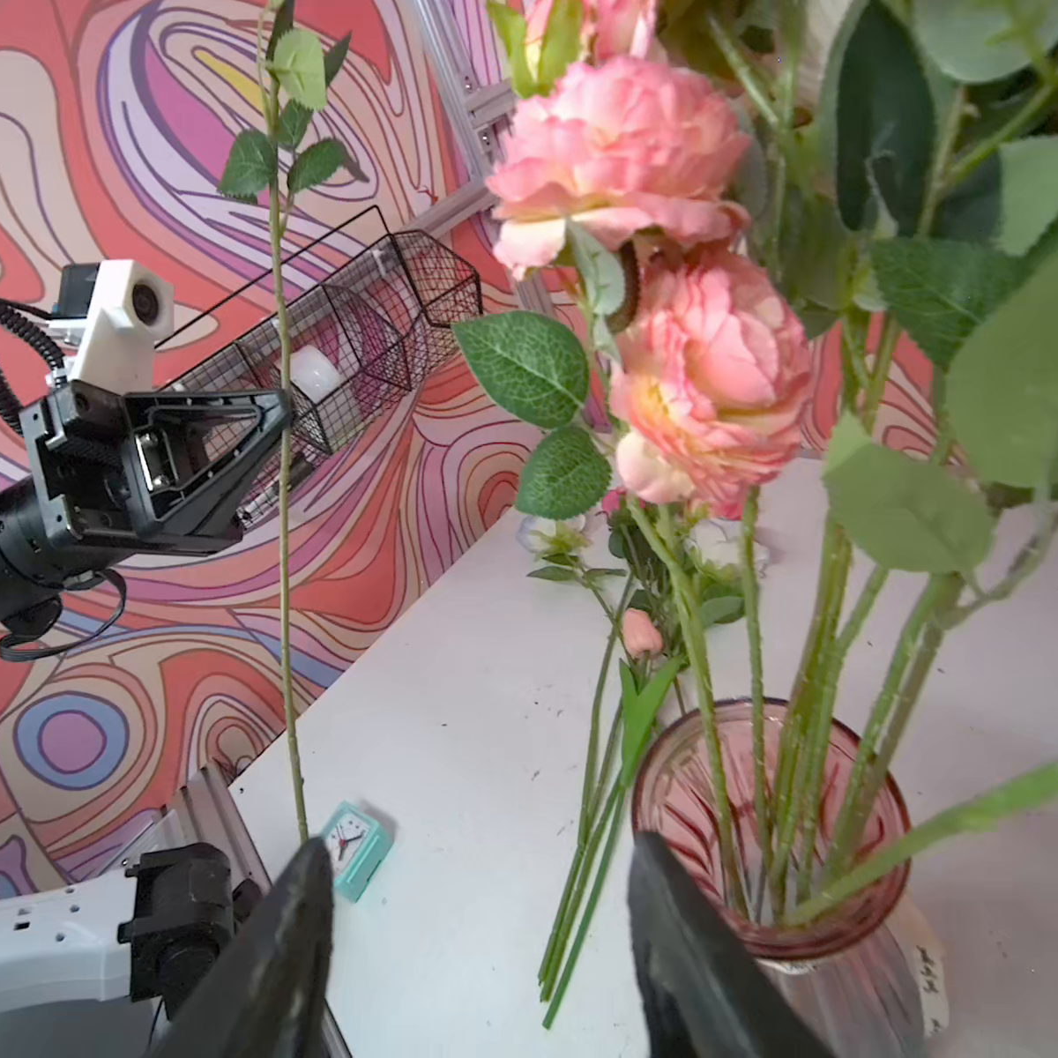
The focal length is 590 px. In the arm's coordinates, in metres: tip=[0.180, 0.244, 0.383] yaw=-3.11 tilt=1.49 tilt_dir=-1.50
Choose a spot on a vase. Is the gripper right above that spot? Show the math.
Vase: at (866, 1001)
Where the gripper would land: below the image
Gap right in the image ≈ 0.074 m
Gap up in the image ≈ 0.058 m
Image right, in the arm's axes = (cos(yaw), sin(yaw)) = (cos(-3.11), sin(-3.11)) = (-1.000, -0.032)
Image up, in the arm's axes = (-sin(yaw), cos(yaw)) = (0.032, -1.000)
Move = gap right × image right + gap up × image up = 0.074 × (-1.000, -0.032) + 0.058 × (0.032, -1.000) = (-0.072, -0.060) m
Target = tip + move = (0.180, 0.244) + (-0.072, -0.060) = (0.108, 0.184) m
Length of the move = √((-0.072)² + (-0.060)²) = 0.094 m
Lined up (within 0.02 m)? 0.094 ≥ 0.02, so no
